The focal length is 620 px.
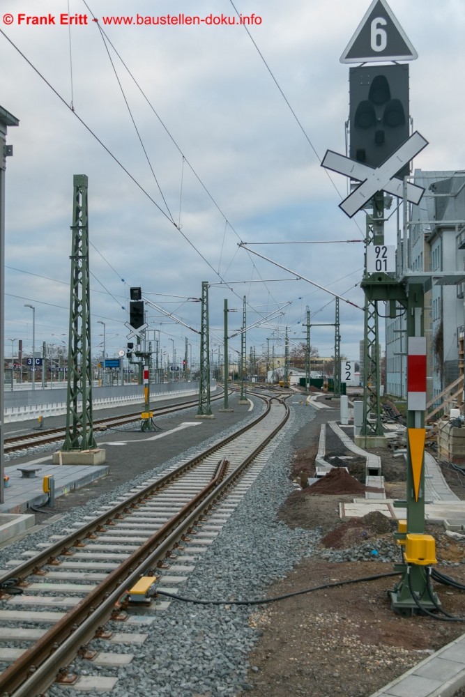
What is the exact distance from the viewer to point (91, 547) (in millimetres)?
8539

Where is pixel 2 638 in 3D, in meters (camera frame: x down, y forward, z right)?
(2.63, 5.61, -2.08)

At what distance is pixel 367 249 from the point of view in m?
6.34

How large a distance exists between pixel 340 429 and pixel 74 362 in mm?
15066

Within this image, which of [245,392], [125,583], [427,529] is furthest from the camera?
[245,392]

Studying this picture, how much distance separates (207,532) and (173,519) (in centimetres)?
60

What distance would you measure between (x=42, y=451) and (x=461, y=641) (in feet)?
55.5

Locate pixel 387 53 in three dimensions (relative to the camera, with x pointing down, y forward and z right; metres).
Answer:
(-3.04, 6.38, 1.60)

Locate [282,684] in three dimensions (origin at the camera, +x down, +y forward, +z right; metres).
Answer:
(2.57, 4.73, 0.38)

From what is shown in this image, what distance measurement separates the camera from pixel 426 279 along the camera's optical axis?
5.79 meters

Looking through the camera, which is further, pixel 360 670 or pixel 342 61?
pixel 342 61

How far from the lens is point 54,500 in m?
11.6

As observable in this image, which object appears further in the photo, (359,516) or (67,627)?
(359,516)

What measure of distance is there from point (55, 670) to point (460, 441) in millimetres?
13929

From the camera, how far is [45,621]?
600cm

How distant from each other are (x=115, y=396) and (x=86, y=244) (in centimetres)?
3045

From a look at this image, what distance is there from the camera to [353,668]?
4.88 meters

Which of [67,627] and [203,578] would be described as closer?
[67,627]

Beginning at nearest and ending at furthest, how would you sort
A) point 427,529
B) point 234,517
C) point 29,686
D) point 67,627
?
1. point 29,686
2. point 67,627
3. point 427,529
4. point 234,517

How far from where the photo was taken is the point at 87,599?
6.18 metres

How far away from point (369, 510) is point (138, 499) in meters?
4.33

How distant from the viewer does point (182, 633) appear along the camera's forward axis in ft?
18.7

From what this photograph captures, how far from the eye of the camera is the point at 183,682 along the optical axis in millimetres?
4848
